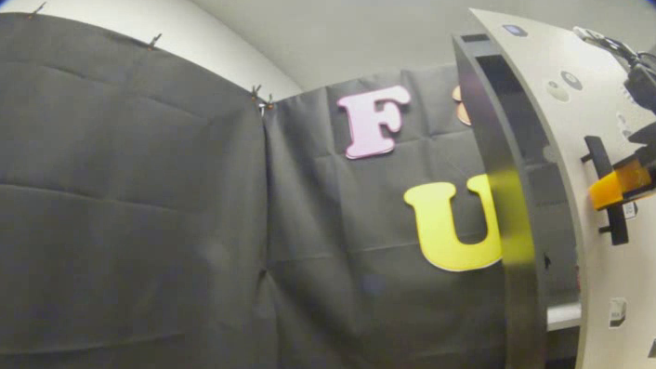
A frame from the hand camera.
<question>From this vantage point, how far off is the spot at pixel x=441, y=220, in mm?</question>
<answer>Roughly 678 mm.</answer>
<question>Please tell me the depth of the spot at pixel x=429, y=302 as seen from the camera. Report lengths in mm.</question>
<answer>Roughly 635 mm.</answer>
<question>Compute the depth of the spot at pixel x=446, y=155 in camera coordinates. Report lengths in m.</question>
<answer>Roughly 0.739 m.</answer>
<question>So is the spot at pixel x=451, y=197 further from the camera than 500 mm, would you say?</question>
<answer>Yep.</answer>
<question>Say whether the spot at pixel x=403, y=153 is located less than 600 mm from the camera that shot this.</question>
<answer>Nope.</answer>
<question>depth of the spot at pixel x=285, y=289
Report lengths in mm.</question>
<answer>Roughly 793 mm.</answer>
